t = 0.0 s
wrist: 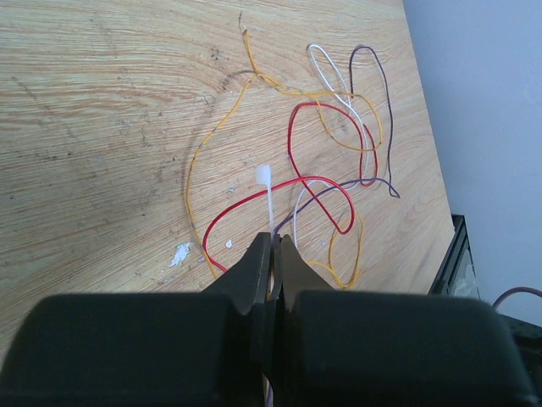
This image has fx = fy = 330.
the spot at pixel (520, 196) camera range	59.6 centimetres
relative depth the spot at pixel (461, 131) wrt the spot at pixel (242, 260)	50.1 centimetres
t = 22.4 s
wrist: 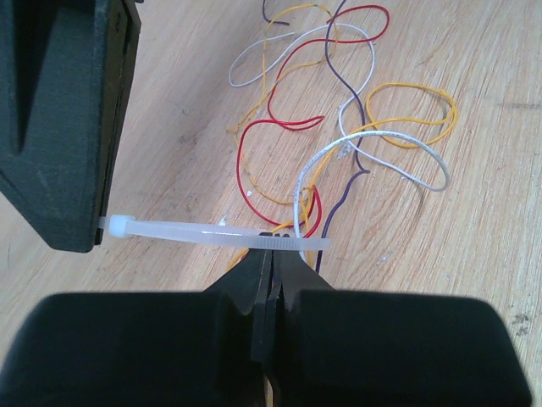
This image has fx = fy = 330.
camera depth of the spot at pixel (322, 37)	33.7 centimetres
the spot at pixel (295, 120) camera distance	29.8 centimetres
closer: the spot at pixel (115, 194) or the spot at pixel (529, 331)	The spot at pixel (529, 331)
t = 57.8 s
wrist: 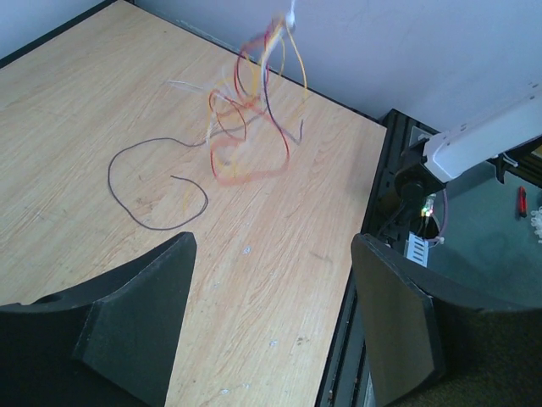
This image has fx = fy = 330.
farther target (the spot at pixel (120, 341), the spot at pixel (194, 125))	The spot at pixel (194, 125)
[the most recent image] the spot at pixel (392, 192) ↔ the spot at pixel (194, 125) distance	39.0 centimetres
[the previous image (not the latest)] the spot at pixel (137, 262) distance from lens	29.8 centimetres
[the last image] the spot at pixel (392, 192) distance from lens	60.2 centimetres
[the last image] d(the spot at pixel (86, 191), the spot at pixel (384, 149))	59.0 centimetres
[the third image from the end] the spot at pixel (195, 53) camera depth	20.6 centimetres
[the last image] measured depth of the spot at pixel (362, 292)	12.7 centimetres
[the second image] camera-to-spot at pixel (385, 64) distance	28.3 centimetres
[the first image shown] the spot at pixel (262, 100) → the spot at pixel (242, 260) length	17.3 centimetres
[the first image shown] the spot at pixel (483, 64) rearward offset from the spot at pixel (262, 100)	29.9 centimetres
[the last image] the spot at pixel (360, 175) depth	67.5 centimetres
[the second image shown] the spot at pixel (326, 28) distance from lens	34.2 centimetres
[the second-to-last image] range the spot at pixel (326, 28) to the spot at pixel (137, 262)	29.8 centimetres
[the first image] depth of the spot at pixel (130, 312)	3.3 centimetres
